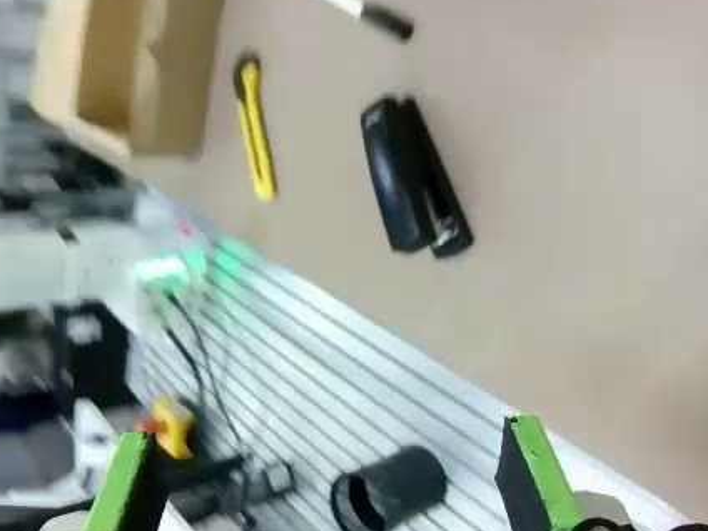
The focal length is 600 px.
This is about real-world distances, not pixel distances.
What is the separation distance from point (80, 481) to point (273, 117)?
3.016ft

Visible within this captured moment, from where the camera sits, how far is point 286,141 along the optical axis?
0.545 meters

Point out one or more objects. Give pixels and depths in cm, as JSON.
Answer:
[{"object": "yellow utility knife", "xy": [252, 124], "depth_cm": 56.1}, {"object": "white black-capped marker", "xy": [354, 5], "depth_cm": 46.4}, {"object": "black stapler", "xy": [416, 176], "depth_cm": 40.5}]

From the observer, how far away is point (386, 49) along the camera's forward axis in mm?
454

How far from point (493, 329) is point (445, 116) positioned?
0.153m

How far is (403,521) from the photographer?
58.8cm

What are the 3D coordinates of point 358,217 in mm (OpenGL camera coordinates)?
(4, 38, -493)

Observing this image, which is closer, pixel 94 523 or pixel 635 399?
pixel 94 523

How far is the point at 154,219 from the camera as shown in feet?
3.208

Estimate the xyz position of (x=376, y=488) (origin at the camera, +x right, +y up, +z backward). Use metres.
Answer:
(0.025, -0.222, -0.582)

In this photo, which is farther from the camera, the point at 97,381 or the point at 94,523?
the point at 97,381

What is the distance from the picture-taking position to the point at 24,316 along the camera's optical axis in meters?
2.406

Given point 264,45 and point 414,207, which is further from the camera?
point 264,45

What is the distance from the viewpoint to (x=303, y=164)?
0.533 m

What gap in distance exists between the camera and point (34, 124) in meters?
2.027

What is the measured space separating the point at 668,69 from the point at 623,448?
0.227 m

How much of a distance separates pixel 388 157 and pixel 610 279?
0.164 meters

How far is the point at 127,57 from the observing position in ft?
2.407
